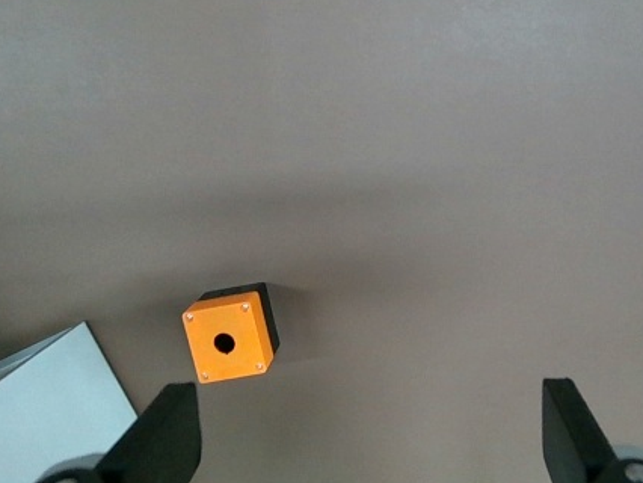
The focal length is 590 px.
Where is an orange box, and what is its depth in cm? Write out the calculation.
Pixel: (230, 325)
Opposite edges: (221, 290), (241, 376)
Size in pixels = √((241 - 221)² + (376 - 290)²) = 88 px
Actual size ≈ 9.0 cm
Distance = focal length × actual size / size in pixels = 590 × 9.0 / 88 = 60.3 cm
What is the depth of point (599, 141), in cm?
61.0
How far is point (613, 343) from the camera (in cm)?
64.4
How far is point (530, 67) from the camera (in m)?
0.600
